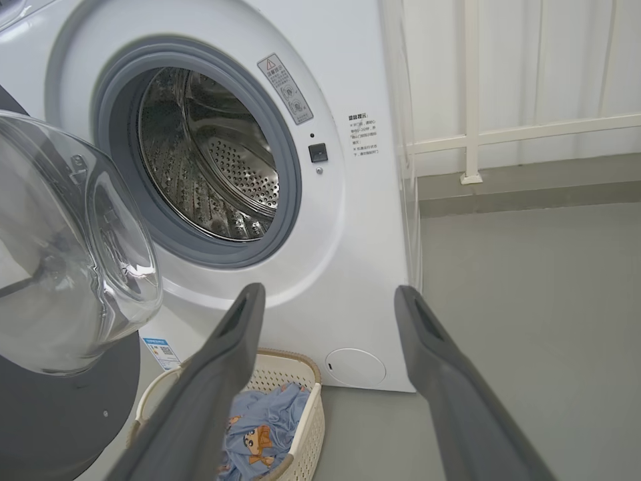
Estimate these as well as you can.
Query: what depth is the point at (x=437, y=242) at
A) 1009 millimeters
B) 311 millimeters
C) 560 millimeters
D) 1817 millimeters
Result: A) 1009 millimeters
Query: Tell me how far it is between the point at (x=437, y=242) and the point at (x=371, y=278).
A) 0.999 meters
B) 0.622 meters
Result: B) 0.622 meters
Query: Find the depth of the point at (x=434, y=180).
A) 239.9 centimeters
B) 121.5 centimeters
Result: B) 121.5 centimeters
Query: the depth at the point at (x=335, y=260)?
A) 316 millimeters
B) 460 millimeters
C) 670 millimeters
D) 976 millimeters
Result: B) 460 millimeters
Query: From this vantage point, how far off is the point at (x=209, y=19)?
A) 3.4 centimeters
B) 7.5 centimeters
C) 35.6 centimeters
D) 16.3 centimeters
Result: C) 35.6 centimeters
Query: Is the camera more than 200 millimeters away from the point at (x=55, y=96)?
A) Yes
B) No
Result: A) Yes
